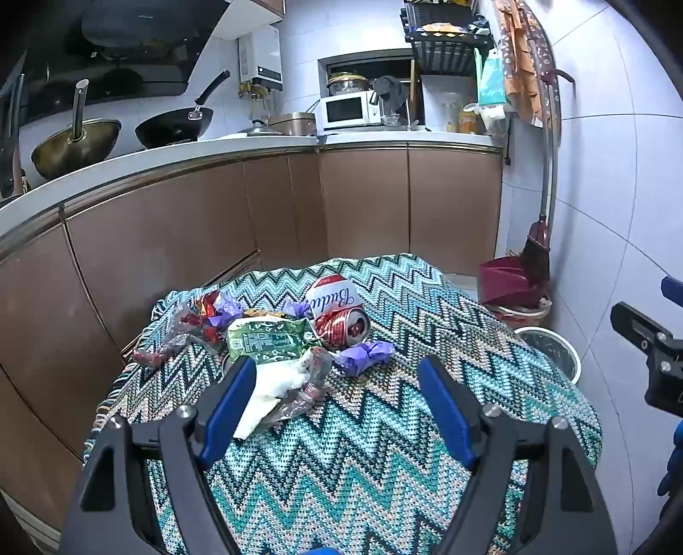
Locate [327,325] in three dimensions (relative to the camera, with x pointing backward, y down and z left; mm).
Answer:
(-328, 47, 14)

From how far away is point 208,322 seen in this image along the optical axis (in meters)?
0.340

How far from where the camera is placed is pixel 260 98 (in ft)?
4.564

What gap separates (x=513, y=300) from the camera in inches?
25.97

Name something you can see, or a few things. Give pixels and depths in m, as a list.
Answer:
- crushed red can (342, 316): 0.332 m
- white tissue (273, 389): 0.250 m

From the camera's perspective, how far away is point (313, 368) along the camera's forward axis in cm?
27.0

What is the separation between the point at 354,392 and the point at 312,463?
0.098m

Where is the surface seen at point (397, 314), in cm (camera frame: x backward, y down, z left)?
(-40.0, 4.2, -9.1)

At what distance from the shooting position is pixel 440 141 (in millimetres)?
975

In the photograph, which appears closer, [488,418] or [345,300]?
[488,418]

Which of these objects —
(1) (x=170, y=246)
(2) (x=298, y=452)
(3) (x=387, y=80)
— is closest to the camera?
(2) (x=298, y=452)

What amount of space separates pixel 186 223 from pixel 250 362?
591 millimetres

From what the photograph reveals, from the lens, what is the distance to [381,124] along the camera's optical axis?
1438 mm

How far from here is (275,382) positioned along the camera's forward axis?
25.2cm

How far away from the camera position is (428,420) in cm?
23.3

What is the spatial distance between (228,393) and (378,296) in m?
0.381

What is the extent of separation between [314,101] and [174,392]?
1901 mm

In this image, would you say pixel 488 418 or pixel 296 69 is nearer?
pixel 488 418
